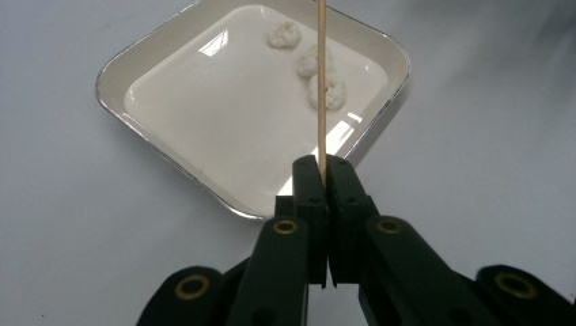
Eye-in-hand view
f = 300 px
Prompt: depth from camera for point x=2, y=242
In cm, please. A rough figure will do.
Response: 14

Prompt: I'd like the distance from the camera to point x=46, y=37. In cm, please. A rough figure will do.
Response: 21

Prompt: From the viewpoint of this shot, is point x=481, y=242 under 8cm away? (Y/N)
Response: N

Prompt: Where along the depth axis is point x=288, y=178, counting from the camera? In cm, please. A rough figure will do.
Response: 16

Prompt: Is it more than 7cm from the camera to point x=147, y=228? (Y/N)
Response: Y

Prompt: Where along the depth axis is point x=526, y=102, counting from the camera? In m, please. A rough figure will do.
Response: 0.19

